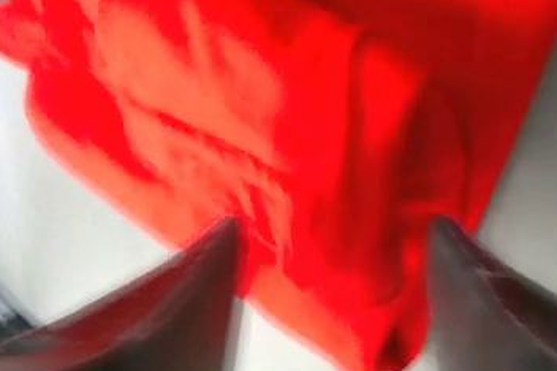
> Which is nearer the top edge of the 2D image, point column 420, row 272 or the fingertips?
the fingertips
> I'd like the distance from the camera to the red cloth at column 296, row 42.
about 15.1 cm
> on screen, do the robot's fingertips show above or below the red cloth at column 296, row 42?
below
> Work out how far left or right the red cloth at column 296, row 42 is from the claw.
left: 0.9 cm
